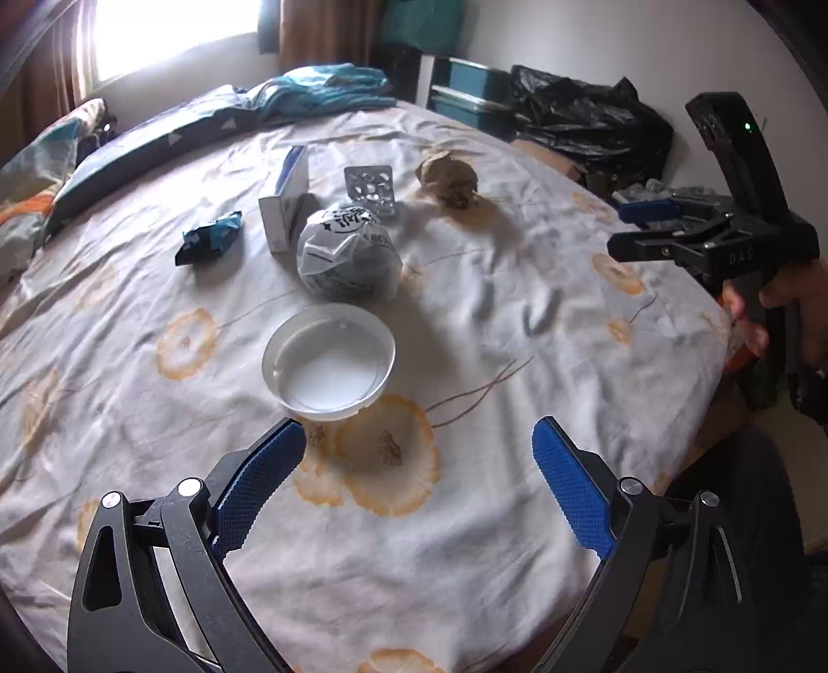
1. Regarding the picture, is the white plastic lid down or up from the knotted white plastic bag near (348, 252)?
Down.
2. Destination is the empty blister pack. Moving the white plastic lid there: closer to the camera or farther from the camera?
Farther.
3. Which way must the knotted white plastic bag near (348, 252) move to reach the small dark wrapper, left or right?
Left.
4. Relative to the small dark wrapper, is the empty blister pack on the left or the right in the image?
Right.
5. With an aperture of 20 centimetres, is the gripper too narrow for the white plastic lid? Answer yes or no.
No.
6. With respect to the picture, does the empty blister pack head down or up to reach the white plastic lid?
Down.
